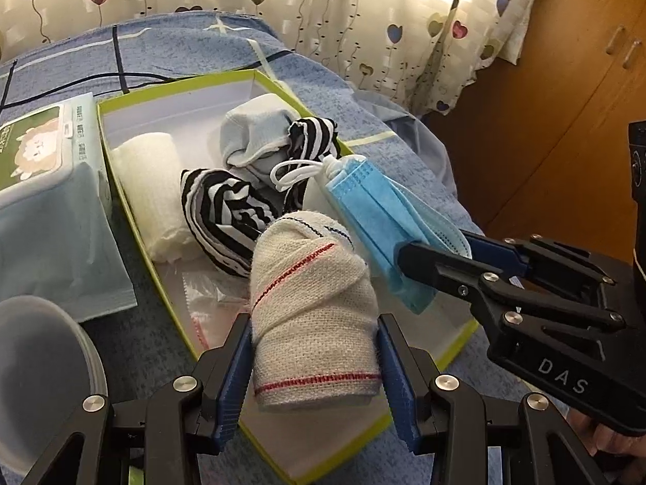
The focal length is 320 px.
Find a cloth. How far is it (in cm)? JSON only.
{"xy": [312, 294], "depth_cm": 10.0}
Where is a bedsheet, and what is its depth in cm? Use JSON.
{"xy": [137, 352], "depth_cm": 14.0}
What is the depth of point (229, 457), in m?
0.124
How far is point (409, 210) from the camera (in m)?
0.150
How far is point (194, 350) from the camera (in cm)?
12.0
